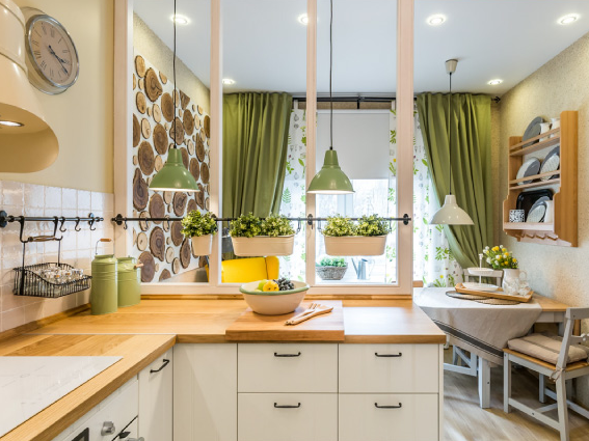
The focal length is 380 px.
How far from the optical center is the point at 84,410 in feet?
3.36

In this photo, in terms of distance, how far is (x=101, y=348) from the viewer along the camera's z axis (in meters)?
1.45

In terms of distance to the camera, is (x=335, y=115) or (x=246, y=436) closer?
(x=246, y=436)

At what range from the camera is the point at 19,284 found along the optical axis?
5.35ft

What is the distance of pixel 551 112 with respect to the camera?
313cm

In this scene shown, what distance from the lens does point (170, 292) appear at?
2.26 meters

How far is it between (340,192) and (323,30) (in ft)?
5.24

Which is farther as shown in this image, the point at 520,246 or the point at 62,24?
the point at 520,246

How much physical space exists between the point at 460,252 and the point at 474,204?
0.54 metres

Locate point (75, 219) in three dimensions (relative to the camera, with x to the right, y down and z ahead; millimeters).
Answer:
(-1020, -2, 1897)

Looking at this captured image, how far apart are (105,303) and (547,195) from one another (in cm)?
331

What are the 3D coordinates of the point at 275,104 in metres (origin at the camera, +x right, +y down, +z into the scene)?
(-0.18, -1.27, 4.24)

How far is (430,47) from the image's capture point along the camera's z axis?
3.03m

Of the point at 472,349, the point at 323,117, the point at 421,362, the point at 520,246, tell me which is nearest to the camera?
the point at 421,362

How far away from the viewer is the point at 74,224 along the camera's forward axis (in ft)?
6.44

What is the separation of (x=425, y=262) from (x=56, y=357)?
3591 mm

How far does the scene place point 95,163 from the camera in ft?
6.98

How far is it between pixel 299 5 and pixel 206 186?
83.6 inches

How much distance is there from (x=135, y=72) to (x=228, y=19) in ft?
2.39

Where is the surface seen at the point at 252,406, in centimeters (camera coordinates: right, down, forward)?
(-16, 75, 153)

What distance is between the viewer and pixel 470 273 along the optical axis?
3.36m

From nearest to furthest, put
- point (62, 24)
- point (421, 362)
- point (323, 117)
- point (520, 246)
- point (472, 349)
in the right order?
point (421, 362) < point (62, 24) < point (472, 349) < point (520, 246) < point (323, 117)

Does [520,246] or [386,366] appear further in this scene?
[520,246]
